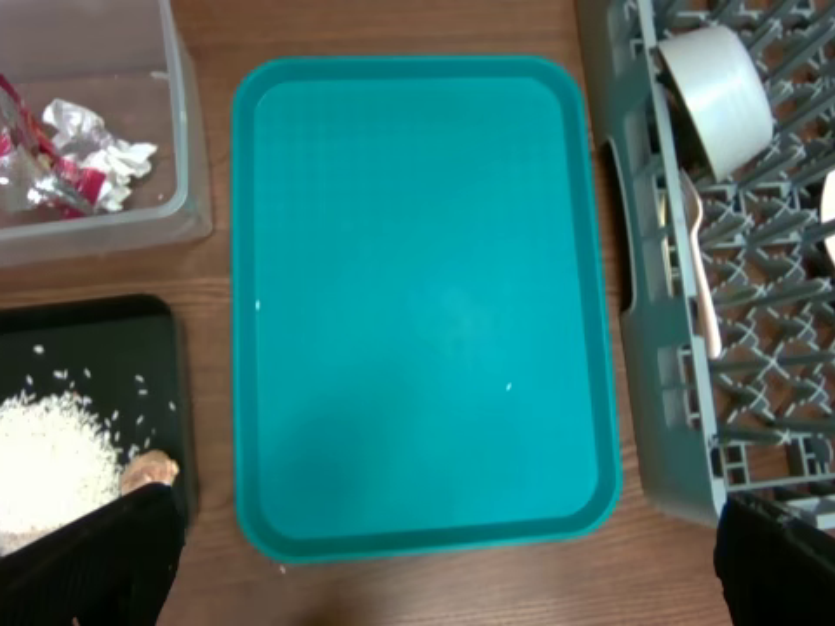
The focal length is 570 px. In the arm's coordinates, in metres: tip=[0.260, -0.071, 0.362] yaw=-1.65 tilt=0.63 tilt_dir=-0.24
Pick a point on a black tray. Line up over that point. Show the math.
Black tray: pixel (110, 338)
Spot straight below the gripper: (397, 428)
Gap right in the picture ≈ -0.228 m
Gap up in the picture ≈ 0.069 m
Picture right, in the arm's axes = (cos(yaw), sin(yaw)) = (cos(-1.65), sin(-1.65)) = (-0.079, -0.997)
Picture up, in the arm's axes = (-sin(yaw), cos(yaw)) = (0.997, -0.079)
Move = gap right * picture right + gap up * picture up = -0.228 * (-0.079, -0.997) + 0.069 * (0.997, -0.079) = (0.087, 0.222) m
Target = tip + move = (0.260, -0.071) + (0.087, 0.222) = (0.347, 0.151) m
Length of the move = sqrt(0.087^2 + 0.222^2) = 0.238 m
Lined up already (within 0.02 m)? 0.238 >= 0.02, so no
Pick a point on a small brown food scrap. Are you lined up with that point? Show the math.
Small brown food scrap: pixel (153, 468)
Spot straight below the gripper: (397, 428)
Gap right in the picture ≈ -0.180 m
Gap up in the picture ≈ -0.030 m
Picture right, in the arm's axes = (cos(yaw), sin(yaw)) = (cos(-1.65), sin(-1.65)) = (-0.079, -0.997)
Picture up, in the arm's axes = (-sin(yaw), cos(yaw)) = (0.997, -0.079)
Move = gap right * picture right + gap up * picture up = -0.180 * (-0.079, -0.997) + (-0.030) * (0.997, -0.079) = (-0.016, 0.182) m
Target = tip + move = (0.260, -0.071) + (-0.016, 0.182) = (0.244, 0.111) m
Length of the move = sqrt((-0.016)^2 + 0.182^2) = 0.183 m
Lined up (within 0.02 m)? 0.183 >= 0.02, so no
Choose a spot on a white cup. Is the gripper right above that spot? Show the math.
White cup: pixel (705, 58)
Spot straight below the gripper: (397, 428)
Gap right in the picture ≈ 0.204 m
Gap up in the picture ≈ 0.258 m
Picture right, in the arm's axes = (cos(yaw), sin(yaw)) = (cos(-1.65), sin(-1.65)) = (-0.079, -0.997)
Picture up, in the arm's axes = (-sin(yaw), cos(yaw)) = (0.997, -0.079)
Move = gap right * picture right + gap up * picture up = 0.204 * (-0.079, -0.997) + 0.258 * (0.997, -0.079) = (0.241, -0.224) m
Target = tip + move = (0.260, -0.071) + (0.241, -0.224) = (0.501, -0.295) m
Length of the move = sqrt(0.241^2 + (-0.224)^2) = 0.329 m
Lined up (within 0.02 m)? 0.329 >= 0.02, so no
